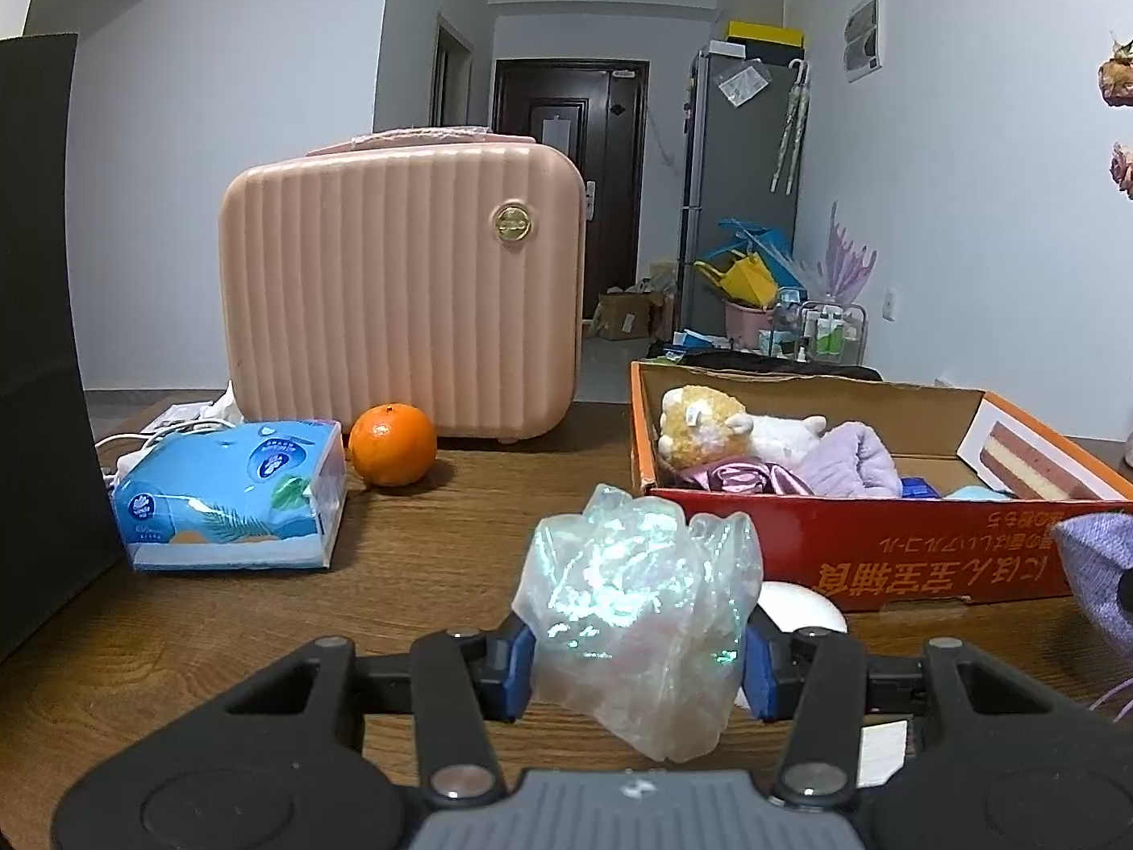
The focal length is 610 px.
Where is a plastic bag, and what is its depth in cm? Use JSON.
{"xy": [637, 603], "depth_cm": 11.6}
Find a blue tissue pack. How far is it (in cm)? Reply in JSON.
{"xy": [252, 494], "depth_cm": 27.3}
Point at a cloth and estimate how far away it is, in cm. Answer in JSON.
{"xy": [847, 465], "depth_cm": 32.6}
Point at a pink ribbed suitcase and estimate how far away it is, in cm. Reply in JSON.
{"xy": [413, 268], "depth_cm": 39.9}
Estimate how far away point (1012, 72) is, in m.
0.98
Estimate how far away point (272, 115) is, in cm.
202.4
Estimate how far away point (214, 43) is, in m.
1.81
